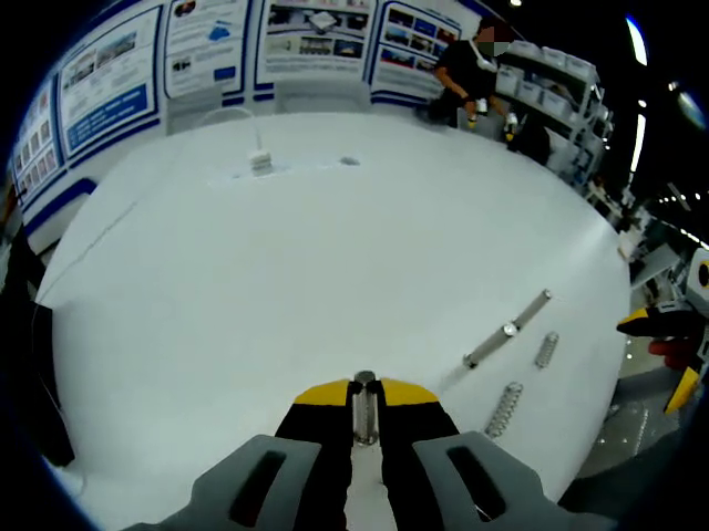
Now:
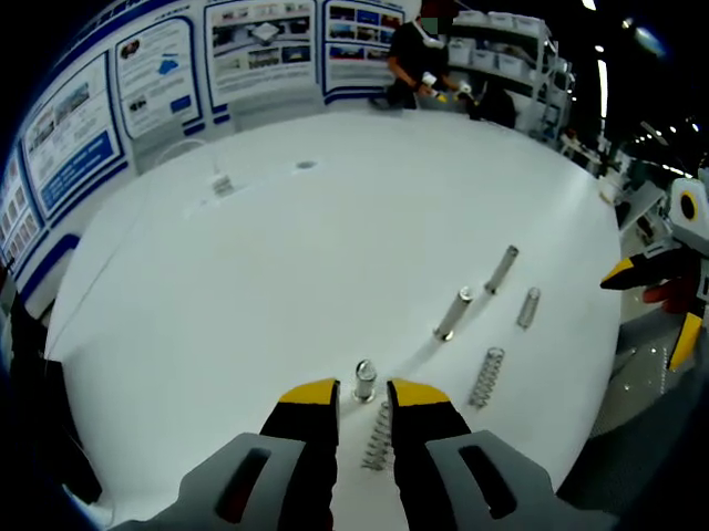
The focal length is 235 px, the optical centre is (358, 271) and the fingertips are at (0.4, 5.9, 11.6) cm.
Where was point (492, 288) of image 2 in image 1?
[518, 325]
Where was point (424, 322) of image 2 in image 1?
[455, 347]
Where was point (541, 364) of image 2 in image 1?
[550, 404]
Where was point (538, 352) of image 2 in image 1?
[549, 392]
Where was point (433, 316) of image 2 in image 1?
[464, 343]
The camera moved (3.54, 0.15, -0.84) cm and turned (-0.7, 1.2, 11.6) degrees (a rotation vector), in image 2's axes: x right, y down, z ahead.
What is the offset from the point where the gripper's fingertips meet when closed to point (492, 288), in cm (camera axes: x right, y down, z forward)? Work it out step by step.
Match in image 1: (518, 325)
Lens distortion: too large to triangulate
Depth ≈ 21.6 cm
Right of the camera ≈ 14.0 cm
Down from the camera ≈ 1.8 cm
From the fingertips = (right, down, depth) - fingertips = (14.0, 1.8, 21.6) - (0.4, 5.9, 11.6) = (13.6, -4.1, 10.0) cm
Between the fingers? no
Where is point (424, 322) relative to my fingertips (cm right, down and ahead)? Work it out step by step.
Match in image 1: (455, 347)
Lens distortion: too large to triangulate
Depth ≈ 19.8 cm
Right of the camera ≈ 5.9 cm
Down from the camera ≈ 4.5 cm
From the fingertips = (right, down, depth) - fingertips = (5.9, 4.5, 19.8) - (0.4, 5.9, 11.6) = (5.5, -1.4, 8.2) cm
Between the fingers? no
